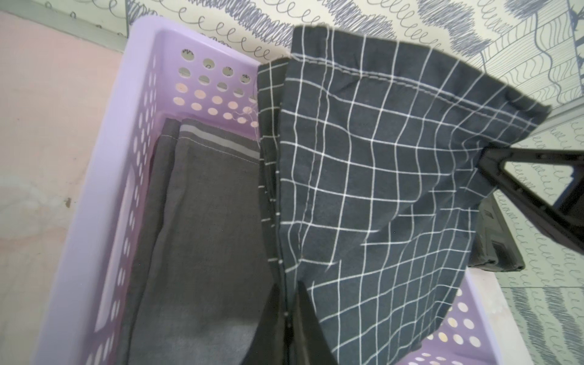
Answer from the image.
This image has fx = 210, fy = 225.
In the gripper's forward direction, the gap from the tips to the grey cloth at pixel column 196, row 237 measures 1.9 inches.
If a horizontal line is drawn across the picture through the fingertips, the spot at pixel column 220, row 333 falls below it.
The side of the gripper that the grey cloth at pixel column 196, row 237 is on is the left.
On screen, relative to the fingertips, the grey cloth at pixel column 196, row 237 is higher.
